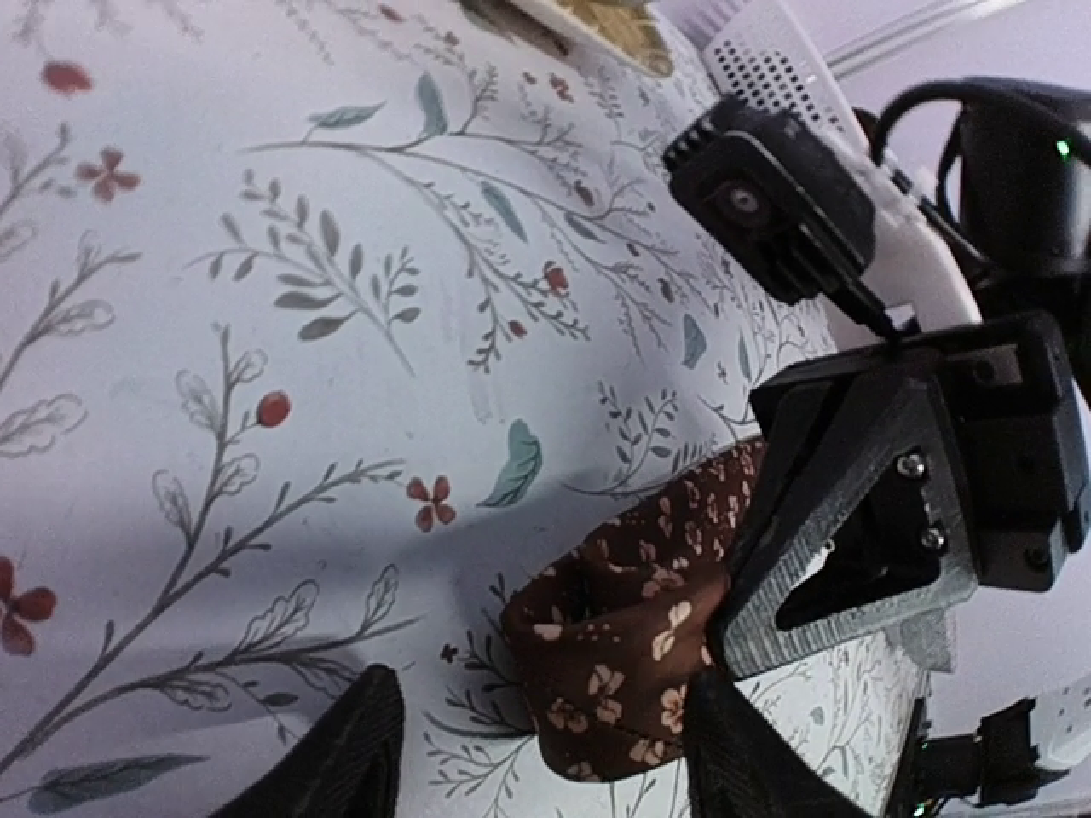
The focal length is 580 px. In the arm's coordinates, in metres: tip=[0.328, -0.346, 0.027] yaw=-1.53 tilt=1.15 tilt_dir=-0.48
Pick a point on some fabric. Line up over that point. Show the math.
Fabric: pixel (604, 631)
Spot straight below the gripper: (456, 689)
Offset right in the image ≈ 0.008 m
Offset up in the image ≈ 0.011 m
Image right, in the arm's axes = (cos(yaw), sin(yaw)) = (cos(-1.53), sin(-1.53)) = (0.041, -0.999)
Image up, in the arm's axes = (-sin(yaw), cos(yaw)) = (0.999, 0.041)
Move = offset right × image right + offset up × image up = 0.008 × (0.041, -0.999) + 0.011 × (0.999, 0.041) = (0.011, -0.008) m
Goal = tip + move = (0.328, -0.346) + (0.011, -0.008) = (0.339, -0.354) m
Length of the move = √(0.011² + (-0.008)²) = 0.014 m
Lined up already (within 0.02 m)? 0.014 < 0.02, so yes
